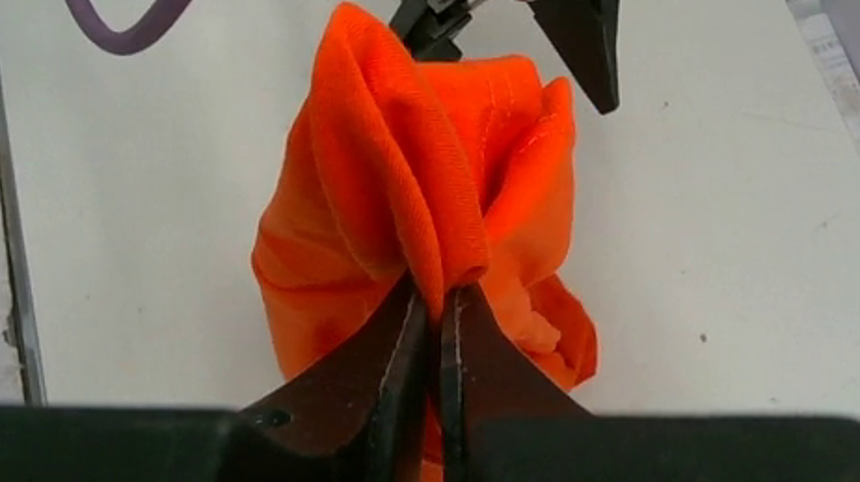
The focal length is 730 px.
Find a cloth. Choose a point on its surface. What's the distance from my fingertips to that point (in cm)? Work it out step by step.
Where the fingertips would meet: at (440, 283), depth ≈ 14.9 cm
Cloth: at (430, 172), depth ≈ 12.9 cm
Ahead = object depth - fingertip depth = 12.9 - 14.9 = -2.0 cm
Right of the fingertips ≈ -0.1 cm
Down from the fingertips ≈ -2.2 cm
Total distance = sqrt(ahead^2 + right^2 + down^2) = sqrt((-2.0)^2 + (-0.1)^2 + (-2.2)^2) = 3.0 cm
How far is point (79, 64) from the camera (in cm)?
57.8
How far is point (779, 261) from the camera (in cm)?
62.2
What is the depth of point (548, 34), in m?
0.386
